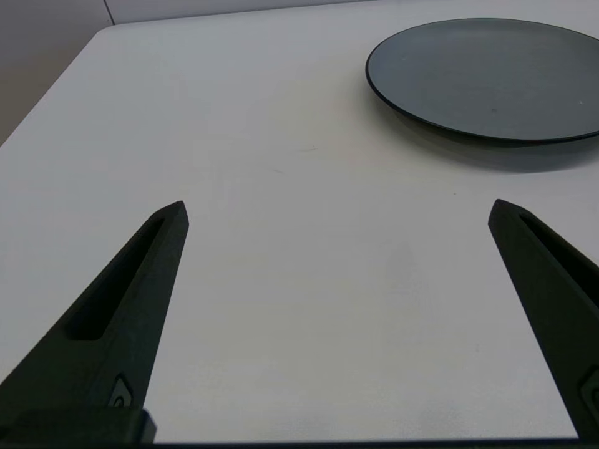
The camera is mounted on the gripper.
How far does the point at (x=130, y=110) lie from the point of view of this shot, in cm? roughly 39.5 centimeters
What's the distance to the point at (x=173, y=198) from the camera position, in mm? roughly 295 millimeters
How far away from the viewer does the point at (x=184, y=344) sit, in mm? roughly 212 millimeters
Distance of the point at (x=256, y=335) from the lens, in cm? roughly 21.1 centimeters
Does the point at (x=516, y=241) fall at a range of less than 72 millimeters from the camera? no
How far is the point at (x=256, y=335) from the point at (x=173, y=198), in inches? roughly 5.3 inches
